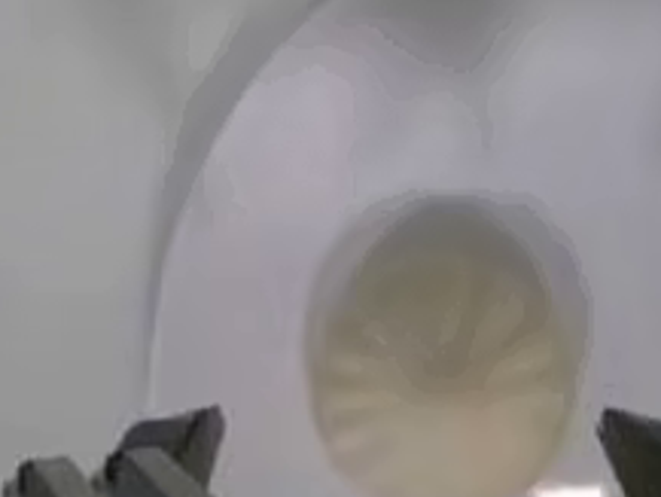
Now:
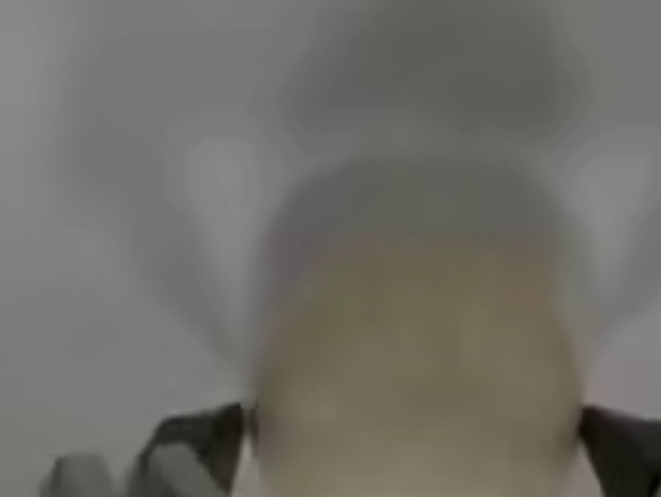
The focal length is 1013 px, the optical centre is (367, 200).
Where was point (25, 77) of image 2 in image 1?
[324, 437]
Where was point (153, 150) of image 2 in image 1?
[417, 489]
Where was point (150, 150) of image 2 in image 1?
[415, 489]
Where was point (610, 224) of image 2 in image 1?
out of view
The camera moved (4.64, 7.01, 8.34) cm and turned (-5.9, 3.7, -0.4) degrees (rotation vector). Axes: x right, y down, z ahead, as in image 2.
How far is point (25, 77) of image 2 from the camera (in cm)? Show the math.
Same point in image 1: (324, 437)
Lens distortion: small
Corrected for the turn = (324, 437) rotated by (5.9, -3.7, 0.4) degrees = (258, 330)
Shift in y = 330 - 77 = 253 px
Pixels from centre = 330 - 200 = 130 px
Depth = (focal length * move down - pixels from centre * move ahead) / shift = (1013 * 7.01 - 130 * 8.34) / 253 = (7101.13 - 1084.2) / 253 = 6016.93 / 253 = 23.8 cm
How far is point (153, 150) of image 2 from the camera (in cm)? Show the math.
Same point in image 1: (417, 489)
Lens distortion: small
Corrected for the turn = (417, 489) rotated by (5.9, -3.7, 0.4) degrees = (349, 379)
Shift in y = 379 - 150 = 229 px
Pixels from centre = 379 - 200 = 179 px
Depth = (focal length * move down - pixels from centre * move ahead) / shift = (1013 * 7.01 - 179 * 8.34) / 229 = (7101.13 - 1492.86) / 229 = 5608.27 / 229 = 24.5 cm
